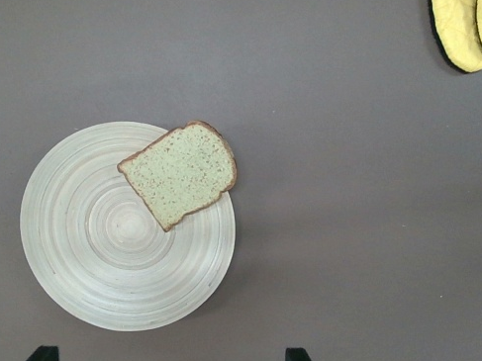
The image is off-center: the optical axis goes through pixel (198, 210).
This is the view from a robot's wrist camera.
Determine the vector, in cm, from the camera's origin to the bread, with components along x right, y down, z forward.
[-2.3, -4.8, 50.7]
